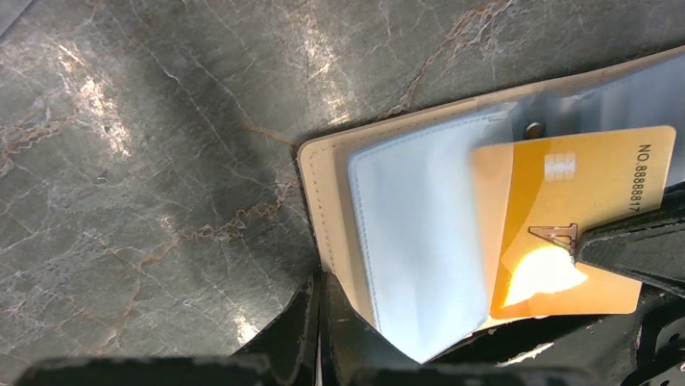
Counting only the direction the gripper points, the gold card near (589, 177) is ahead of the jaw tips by 1.3 cm.
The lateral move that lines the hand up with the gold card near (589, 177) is 8.4 cm right.
